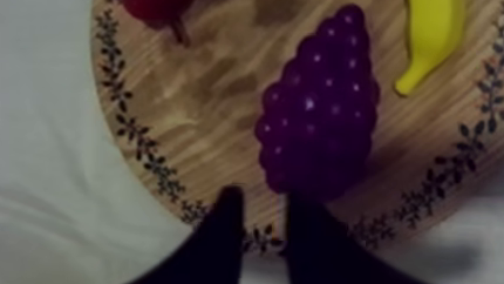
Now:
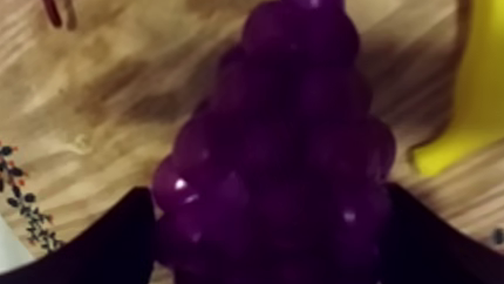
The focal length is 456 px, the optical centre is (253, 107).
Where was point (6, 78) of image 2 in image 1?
[144, 83]
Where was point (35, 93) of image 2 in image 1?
[165, 89]
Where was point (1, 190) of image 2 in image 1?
[139, 159]
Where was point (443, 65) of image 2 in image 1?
[402, 31]
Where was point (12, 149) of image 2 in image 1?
[148, 128]
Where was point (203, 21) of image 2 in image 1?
[265, 30]
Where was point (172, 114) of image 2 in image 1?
[254, 86]
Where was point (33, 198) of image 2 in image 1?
[163, 160]
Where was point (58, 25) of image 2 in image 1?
[179, 45]
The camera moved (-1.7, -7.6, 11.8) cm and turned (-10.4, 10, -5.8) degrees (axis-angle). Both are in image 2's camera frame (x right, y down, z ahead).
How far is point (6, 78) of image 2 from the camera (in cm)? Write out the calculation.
In image 1: (144, 83)
Lens distortion: too large to triangulate
Depth by eye ~ 19.6 cm
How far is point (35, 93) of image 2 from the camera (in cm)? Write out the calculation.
In image 1: (165, 89)
Lens distortion: too large to triangulate
Depth by eye ~ 19.7 cm
